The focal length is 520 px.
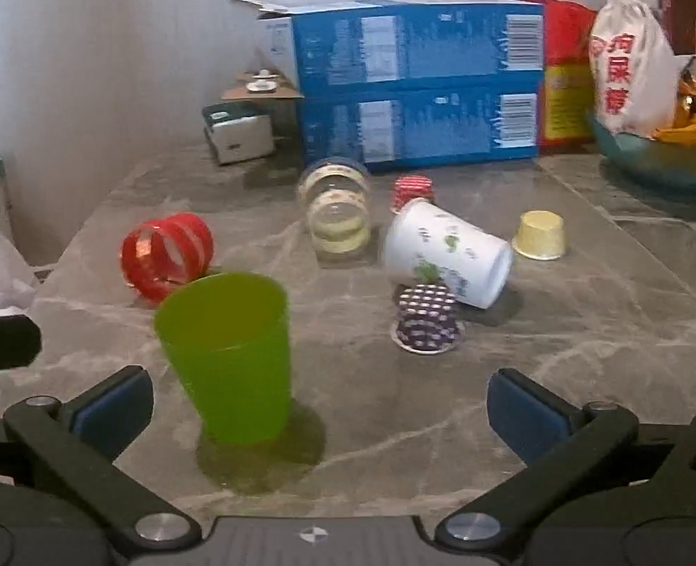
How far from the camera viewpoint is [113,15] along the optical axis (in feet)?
2.425

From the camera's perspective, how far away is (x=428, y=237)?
0.386 m

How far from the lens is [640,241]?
1.508ft

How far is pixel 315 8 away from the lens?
2.095 ft

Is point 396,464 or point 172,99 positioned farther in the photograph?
point 172,99

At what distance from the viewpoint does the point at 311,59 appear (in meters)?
0.576

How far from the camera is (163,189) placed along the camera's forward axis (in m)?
0.689

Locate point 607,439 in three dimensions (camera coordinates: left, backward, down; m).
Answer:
(-0.043, -0.079, 0.027)

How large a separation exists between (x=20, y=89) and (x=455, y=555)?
1005 millimetres

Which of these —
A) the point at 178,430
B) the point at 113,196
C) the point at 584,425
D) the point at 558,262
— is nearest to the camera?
the point at 584,425

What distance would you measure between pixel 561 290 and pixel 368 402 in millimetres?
192

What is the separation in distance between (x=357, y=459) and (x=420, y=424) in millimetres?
45

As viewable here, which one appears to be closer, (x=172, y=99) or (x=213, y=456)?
(x=213, y=456)

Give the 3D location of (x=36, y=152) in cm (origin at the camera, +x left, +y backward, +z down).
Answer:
(57.3, -83.3, -23.3)

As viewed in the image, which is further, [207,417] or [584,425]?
[207,417]

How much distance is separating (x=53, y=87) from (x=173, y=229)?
59.6 cm

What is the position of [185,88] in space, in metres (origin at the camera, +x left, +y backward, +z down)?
(0.274, -0.822, -0.327)

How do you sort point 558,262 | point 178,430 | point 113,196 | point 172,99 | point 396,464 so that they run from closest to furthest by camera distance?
point 396,464, point 178,430, point 558,262, point 113,196, point 172,99

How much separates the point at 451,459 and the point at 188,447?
0.513 feet

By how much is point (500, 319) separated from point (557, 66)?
1.389ft

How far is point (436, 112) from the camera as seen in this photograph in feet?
2.061

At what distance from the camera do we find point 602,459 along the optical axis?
74 millimetres

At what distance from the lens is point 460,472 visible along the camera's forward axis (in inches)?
10.81
